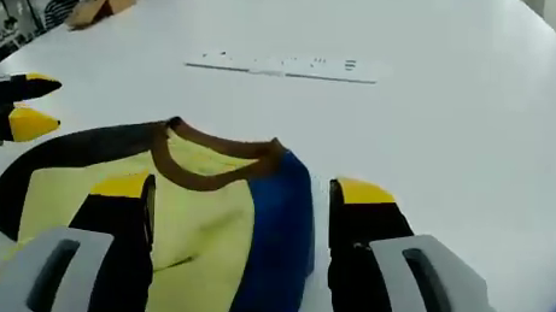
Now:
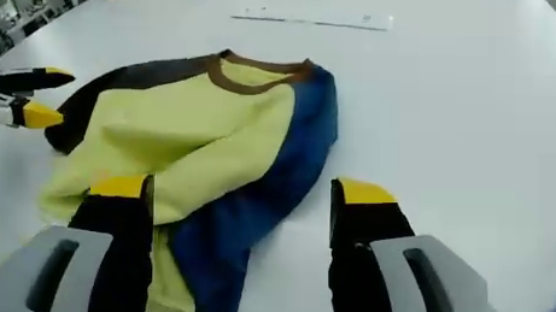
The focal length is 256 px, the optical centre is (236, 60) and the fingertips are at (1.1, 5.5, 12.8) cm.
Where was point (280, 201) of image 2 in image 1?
out of view
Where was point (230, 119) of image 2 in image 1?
[179, 232]
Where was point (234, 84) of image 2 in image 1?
[183, 173]
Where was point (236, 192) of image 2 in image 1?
out of view
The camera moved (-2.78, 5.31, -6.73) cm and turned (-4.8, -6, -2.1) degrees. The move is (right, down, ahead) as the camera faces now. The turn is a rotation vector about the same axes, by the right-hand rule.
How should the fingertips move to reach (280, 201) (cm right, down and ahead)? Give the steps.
Match in image 1: out of view, so can't triangulate
Depth by eye ≈ 14.3 cm
Right of the camera ≈ 2.8 cm
Down from the camera ≈ 9.0 cm
Offset = (right, down, depth) - fingertips = (2.8, 9.0, 14.3) - (1.1, 5.5, 12.8) = (1.7, 3.5, 1.5) cm
Is that point where the fingertips would close? no
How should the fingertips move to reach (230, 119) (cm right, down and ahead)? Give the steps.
Match in image 1: (179, 232)
Lens distortion: too large to triangulate
Depth by eye ≈ 22.0 cm
Right of the camera ≈ -0.4 cm
Down from the camera ≈ 5.2 cm
Offset = (right, down, depth) - fingertips = (-0.4, 5.2, 22.0) - (1.1, 5.5, 12.8) = (-1.5, -0.3, 9.2) cm
Is that point where the fingertips would close? no
